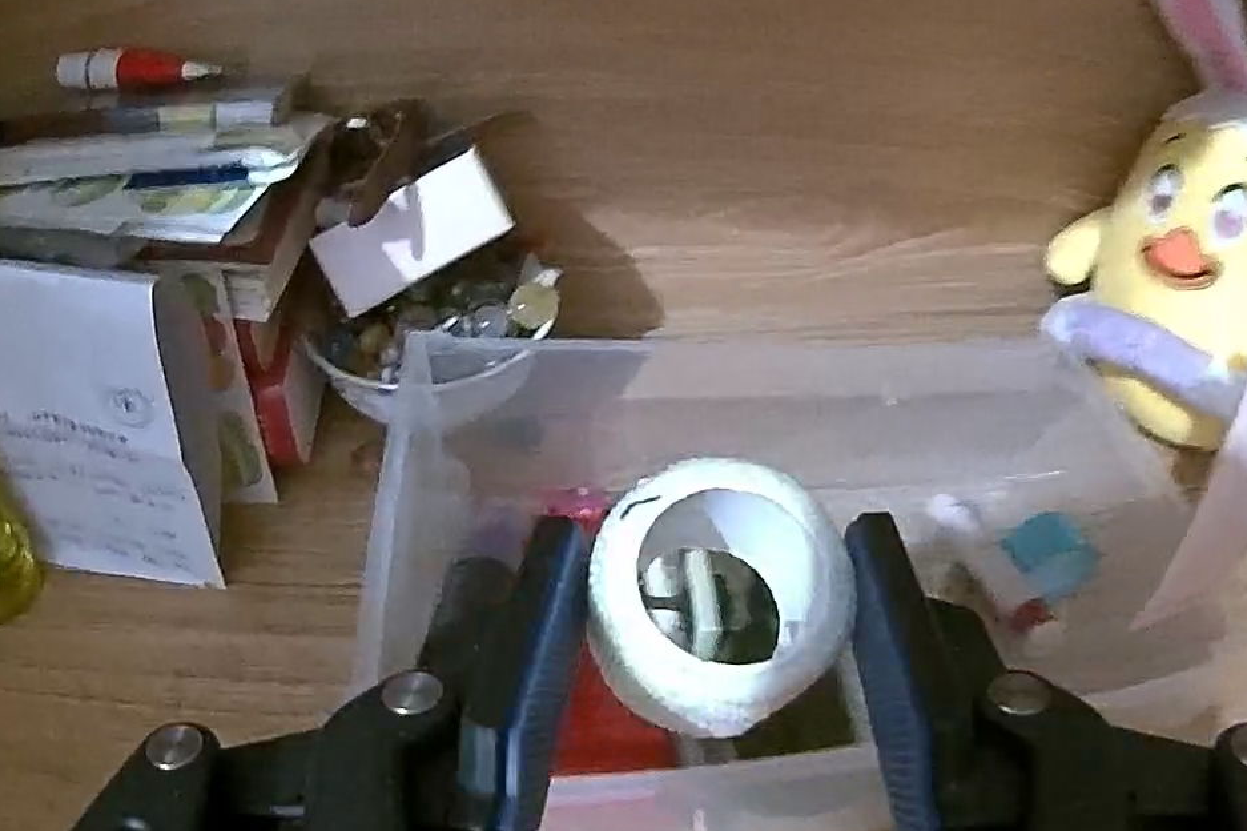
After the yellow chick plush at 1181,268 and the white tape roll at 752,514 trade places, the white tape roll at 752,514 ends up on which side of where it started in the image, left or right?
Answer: right
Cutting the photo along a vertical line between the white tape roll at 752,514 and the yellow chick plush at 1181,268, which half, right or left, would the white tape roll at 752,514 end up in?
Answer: left
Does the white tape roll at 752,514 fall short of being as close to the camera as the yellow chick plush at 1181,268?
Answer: no
